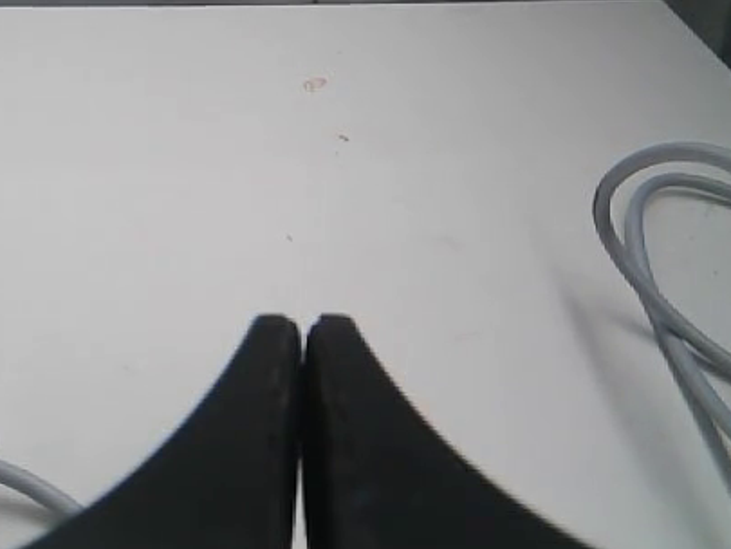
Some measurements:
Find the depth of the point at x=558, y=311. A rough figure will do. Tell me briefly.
From the lens, the point at x=558, y=311 is about 41 centimeters away.
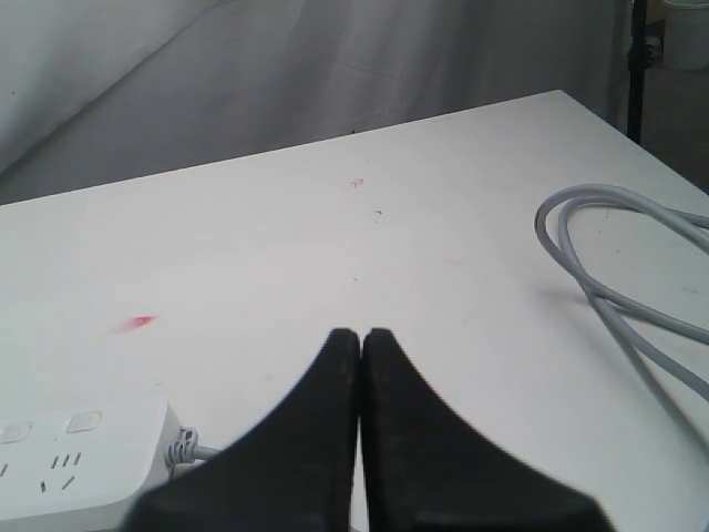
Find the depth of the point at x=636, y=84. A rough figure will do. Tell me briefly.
From the lens, the point at x=636, y=84 is about 91 centimeters away.
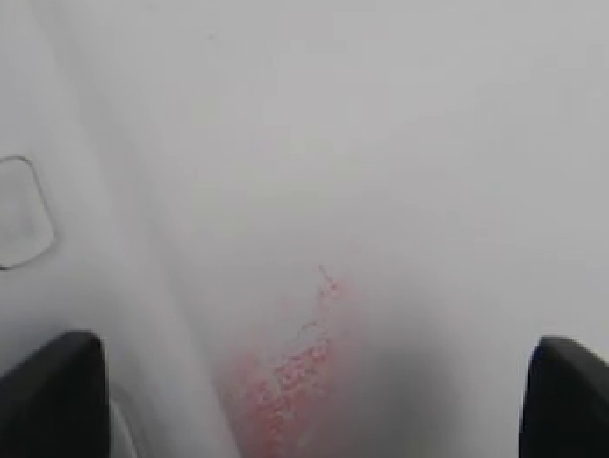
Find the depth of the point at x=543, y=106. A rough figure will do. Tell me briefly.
From the lens, the point at x=543, y=106 is about 16 centimeters away.
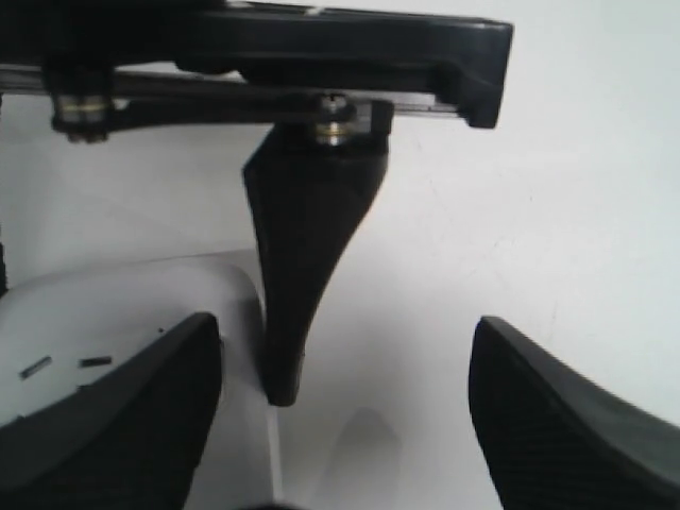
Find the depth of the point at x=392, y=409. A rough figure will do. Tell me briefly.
From the lens, the point at x=392, y=409 is about 16 centimeters away.
